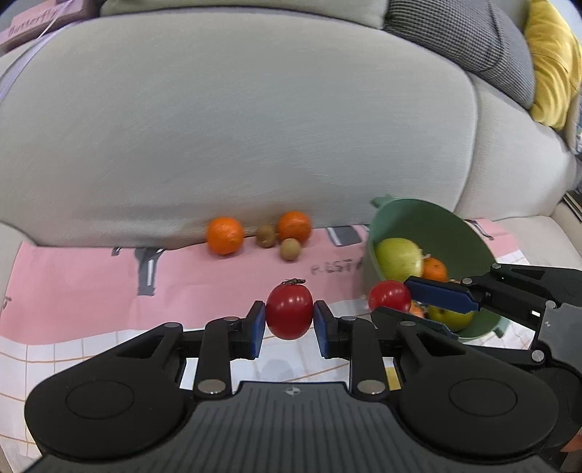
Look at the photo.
Operator: So which is further, the surface at (445, 337) or the surface at (92, 97)?
Robot: The surface at (92, 97).
Operator: Which of the two, the surface at (264, 287) or the surface at (393, 459), is further from the camera?
Robot: The surface at (264, 287).
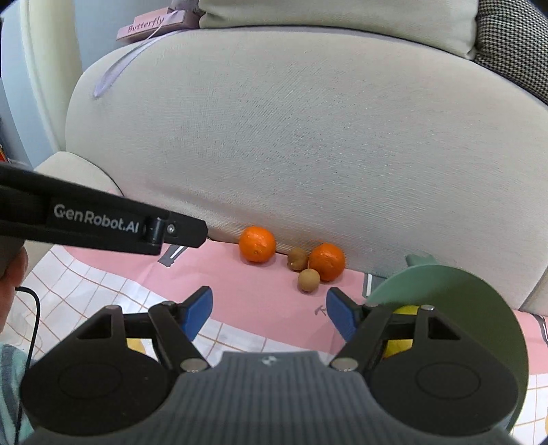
Operator: So which is further, the surface at (116, 168) or the surface at (309, 97)?
Robot: The surface at (116, 168).
Operator: Which of the two, the surface at (272, 114) or the surface at (201, 405), is further from the camera?
Robot: The surface at (272, 114).
